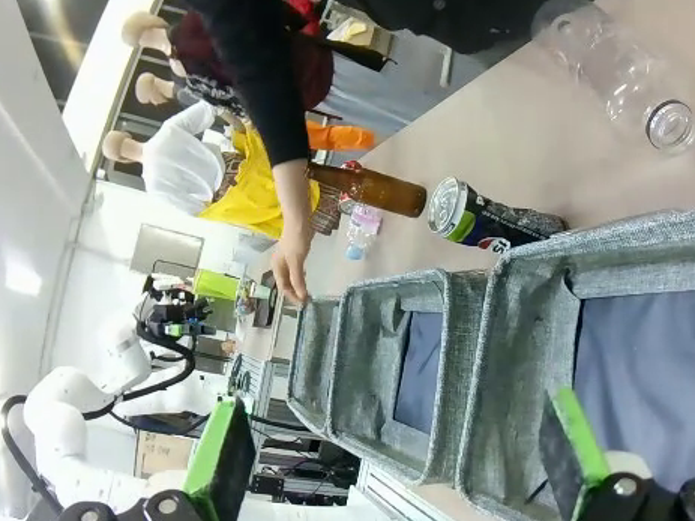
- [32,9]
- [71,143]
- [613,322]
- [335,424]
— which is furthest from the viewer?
[71,143]

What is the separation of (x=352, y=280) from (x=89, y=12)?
501.6 cm

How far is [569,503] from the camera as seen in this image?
0.367 ft

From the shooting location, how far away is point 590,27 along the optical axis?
514 millimetres

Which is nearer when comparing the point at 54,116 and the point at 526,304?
the point at 526,304

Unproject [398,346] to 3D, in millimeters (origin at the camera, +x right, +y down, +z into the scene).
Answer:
(71, 121, 758)

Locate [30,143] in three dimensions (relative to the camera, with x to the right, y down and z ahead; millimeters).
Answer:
(-2360, -864, 3510)

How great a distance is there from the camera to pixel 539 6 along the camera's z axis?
62.7 centimetres

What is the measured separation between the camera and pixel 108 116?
5057 mm

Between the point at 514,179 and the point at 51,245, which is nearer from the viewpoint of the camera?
the point at 514,179

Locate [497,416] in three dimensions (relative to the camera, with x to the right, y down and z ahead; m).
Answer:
(0.131, 0.137, 0.451)

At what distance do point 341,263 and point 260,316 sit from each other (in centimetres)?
143.4

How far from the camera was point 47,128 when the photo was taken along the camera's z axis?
3804 mm

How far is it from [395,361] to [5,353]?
4.084 metres

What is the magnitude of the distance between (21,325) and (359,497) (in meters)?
4.070

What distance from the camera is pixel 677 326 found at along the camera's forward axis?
1.113ft

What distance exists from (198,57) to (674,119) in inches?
77.47

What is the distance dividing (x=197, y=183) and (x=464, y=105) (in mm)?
1991

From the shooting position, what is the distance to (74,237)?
5.255 meters

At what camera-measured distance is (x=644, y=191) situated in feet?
1.345

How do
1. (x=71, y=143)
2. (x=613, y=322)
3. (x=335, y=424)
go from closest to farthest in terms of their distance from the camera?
(x=613, y=322)
(x=335, y=424)
(x=71, y=143)

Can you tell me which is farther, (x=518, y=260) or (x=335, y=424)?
(x=335, y=424)

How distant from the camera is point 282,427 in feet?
7.403
